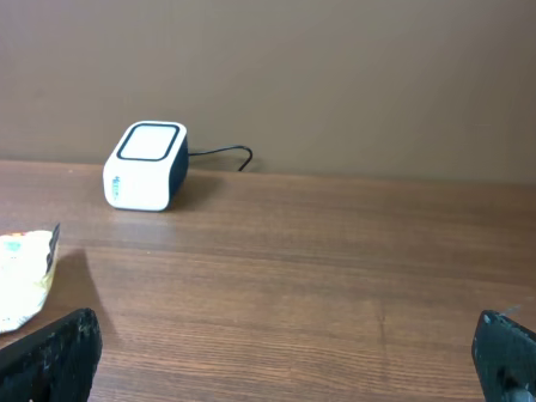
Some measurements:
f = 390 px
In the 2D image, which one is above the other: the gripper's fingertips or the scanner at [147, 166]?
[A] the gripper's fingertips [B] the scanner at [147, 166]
B
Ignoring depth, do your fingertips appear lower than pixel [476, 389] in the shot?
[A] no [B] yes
A
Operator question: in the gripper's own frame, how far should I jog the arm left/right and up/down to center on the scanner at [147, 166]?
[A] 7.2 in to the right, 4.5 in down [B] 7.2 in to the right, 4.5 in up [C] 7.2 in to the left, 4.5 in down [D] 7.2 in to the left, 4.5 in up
C
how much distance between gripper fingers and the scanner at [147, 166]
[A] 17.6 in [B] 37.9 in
A
